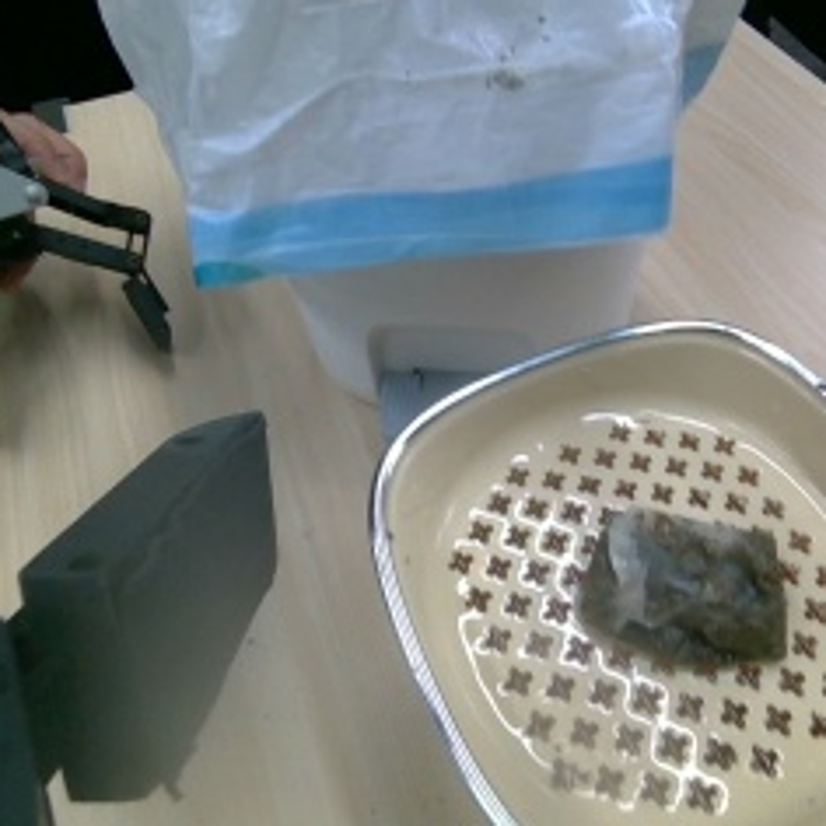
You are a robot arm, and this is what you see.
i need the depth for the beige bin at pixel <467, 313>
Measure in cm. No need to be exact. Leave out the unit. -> 31
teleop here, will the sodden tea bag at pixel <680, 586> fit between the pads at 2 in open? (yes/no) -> yes
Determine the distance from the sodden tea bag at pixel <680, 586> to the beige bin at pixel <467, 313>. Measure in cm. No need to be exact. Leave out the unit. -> 15
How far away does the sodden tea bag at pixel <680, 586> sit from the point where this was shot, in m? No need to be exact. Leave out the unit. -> 0.20
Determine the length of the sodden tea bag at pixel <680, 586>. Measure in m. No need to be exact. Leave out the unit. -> 0.05
